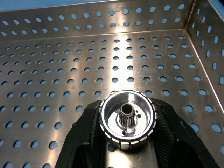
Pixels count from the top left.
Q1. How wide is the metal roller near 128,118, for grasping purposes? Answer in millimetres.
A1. 35

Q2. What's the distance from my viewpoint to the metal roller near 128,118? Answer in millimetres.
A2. 87

